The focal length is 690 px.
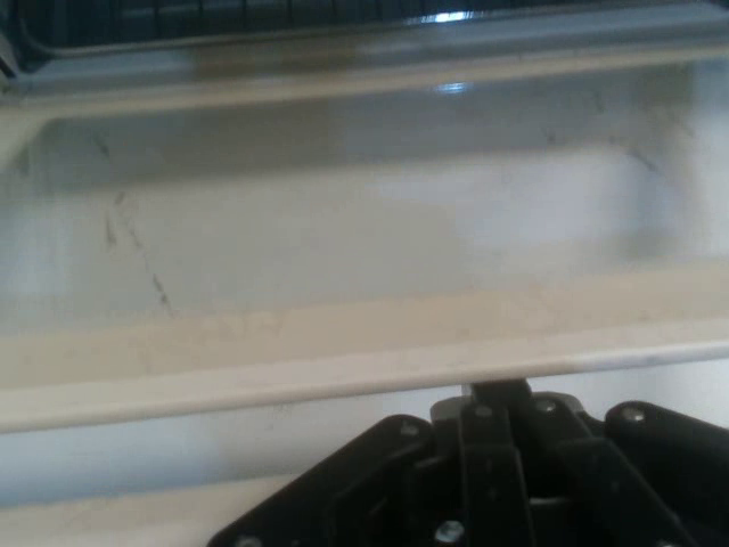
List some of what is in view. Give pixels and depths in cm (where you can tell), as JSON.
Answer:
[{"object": "dark oven rack", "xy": [172, 17], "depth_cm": 37.7}, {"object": "glass pane", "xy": [343, 228]}]

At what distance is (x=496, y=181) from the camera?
15.06 inches

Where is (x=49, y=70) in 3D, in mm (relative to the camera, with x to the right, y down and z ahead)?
(-164, -106, 362)

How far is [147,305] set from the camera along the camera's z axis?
0.360m

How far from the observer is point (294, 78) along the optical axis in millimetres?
370

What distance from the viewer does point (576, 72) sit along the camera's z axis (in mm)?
396

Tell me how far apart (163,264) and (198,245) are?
21mm

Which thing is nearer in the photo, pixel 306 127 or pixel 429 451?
pixel 429 451

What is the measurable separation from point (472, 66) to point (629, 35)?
0.271 feet

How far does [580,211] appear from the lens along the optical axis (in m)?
0.374

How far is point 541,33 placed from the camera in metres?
0.362

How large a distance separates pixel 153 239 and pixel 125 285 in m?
0.029

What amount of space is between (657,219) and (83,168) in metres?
0.316

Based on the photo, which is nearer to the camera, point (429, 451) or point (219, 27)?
point (429, 451)

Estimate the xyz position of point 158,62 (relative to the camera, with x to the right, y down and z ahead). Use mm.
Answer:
(-110, -113, 371)

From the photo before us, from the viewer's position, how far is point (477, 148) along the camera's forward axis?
15.36 inches

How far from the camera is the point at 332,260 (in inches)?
14.50
